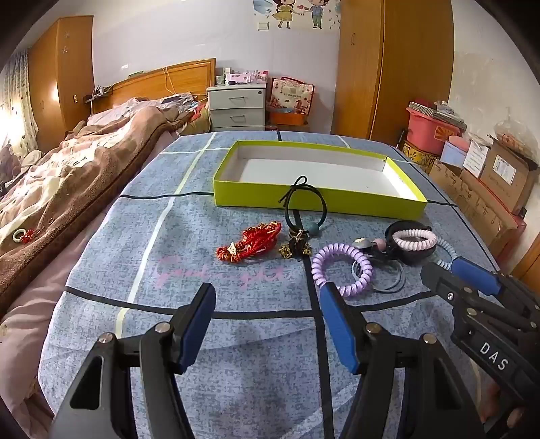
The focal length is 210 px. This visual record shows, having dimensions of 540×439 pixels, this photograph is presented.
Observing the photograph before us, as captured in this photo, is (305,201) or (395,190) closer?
(305,201)

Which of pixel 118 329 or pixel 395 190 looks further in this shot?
pixel 395 190

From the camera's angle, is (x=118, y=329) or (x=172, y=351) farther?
(x=118, y=329)

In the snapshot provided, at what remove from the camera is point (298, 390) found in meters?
0.10

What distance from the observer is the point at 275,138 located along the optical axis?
0.43 m

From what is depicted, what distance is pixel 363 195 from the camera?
0.21 metres

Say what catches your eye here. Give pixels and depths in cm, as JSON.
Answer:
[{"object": "blue bedspread", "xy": [203, 236], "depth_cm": 20.7}]

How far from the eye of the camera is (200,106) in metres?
1.26

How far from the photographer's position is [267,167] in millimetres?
320

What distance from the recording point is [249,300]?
6.05 inches

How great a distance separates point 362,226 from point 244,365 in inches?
7.51

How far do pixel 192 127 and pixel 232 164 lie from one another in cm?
99.7

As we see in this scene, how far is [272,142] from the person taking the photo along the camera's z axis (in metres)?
0.33

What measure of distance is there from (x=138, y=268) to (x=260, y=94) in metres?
1.36

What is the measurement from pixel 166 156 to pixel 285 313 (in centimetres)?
37.2

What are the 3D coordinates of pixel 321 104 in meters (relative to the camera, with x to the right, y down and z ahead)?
(0.492, -1.149, 1.568)

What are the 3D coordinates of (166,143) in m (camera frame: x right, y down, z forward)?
(-0.411, -0.365, 0.721)

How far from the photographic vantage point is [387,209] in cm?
22.6
